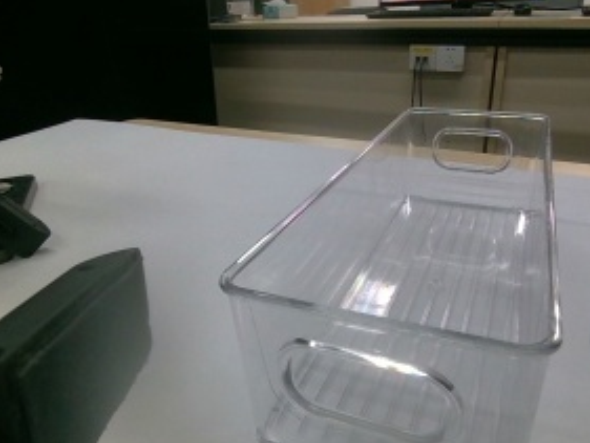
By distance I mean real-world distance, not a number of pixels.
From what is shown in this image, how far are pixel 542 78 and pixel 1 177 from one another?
137.3 centimetres

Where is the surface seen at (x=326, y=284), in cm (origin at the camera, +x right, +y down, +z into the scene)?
(1.7, 3.2, 23.2)

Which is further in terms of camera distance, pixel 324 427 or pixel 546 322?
pixel 324 427

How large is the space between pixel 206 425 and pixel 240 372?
0.030 meters

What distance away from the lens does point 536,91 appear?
1329mm

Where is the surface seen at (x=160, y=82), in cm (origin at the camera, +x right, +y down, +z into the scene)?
(-42.0, -43.6, 148.2)

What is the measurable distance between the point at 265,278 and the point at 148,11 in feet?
4.716

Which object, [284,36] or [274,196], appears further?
[284,36]

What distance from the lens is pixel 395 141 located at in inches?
12.29

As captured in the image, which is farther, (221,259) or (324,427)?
(221,259)

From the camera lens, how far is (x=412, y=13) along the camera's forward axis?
1586 mm

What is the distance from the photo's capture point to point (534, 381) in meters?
0.112

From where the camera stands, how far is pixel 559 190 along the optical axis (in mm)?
360

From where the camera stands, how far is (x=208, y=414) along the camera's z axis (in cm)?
19.2

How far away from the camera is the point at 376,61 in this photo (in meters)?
1.510

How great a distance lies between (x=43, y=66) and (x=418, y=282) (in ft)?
3.744

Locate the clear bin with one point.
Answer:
(410, 297)

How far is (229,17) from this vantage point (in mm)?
1963
